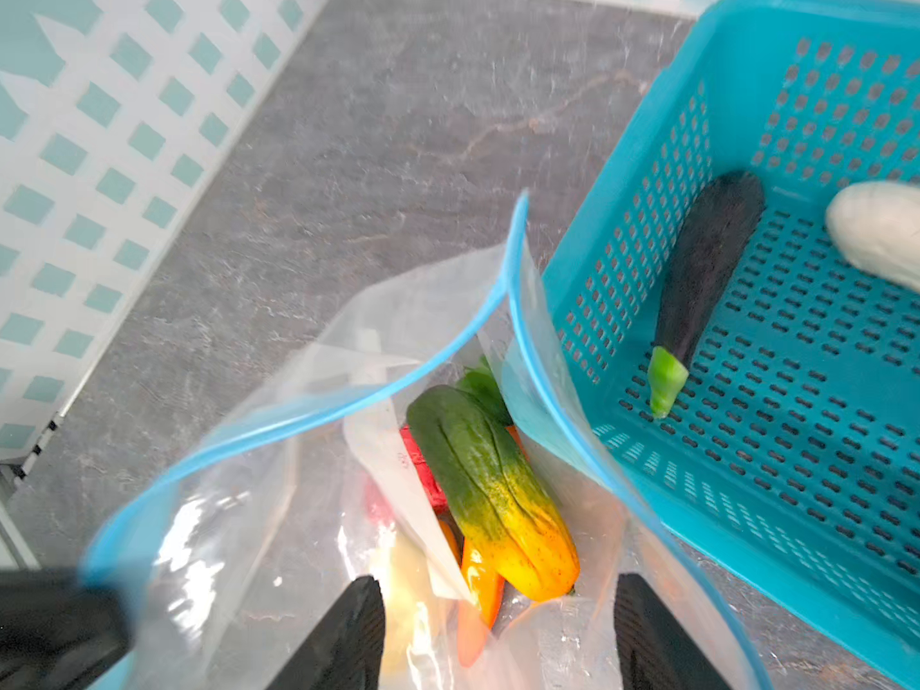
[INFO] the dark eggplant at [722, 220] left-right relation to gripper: right
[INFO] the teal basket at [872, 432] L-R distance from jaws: 22.3 centimeters right
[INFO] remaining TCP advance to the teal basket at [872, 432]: 14.6 centimeters
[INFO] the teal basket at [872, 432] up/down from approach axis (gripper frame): 6.3 centimeters down
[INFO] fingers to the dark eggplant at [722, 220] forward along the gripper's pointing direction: 21.7 centimeters
